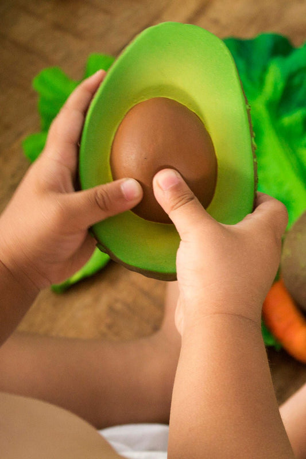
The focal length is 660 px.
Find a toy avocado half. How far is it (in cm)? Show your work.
Position in the image: (194, 89)
Edges: (148, 275), (189, 26)
Size in pixels = √((189 − 148)² + (275 − 26)²) = 252 px
Actual size ≈ 10.9 cm
Distance from the camera = focal length × actual size / size in pixels = 660 × 10.9 / 252 = 28.5 cm
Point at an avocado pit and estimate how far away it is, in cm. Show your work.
Position in the image: (164, 150)
Edges: (133, 107), (204, 207)
Size in pixels = √((204 − 133)² + (207 − 107)²) = 123 px
Actual size ≈ 5.1 cm
Distance from the camera = focal length × actual size / size in pixels = 660 × 5.1 / 123 = 27.4 cm
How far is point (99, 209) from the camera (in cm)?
27.9
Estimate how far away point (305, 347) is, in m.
0.371
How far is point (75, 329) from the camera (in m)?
0.412
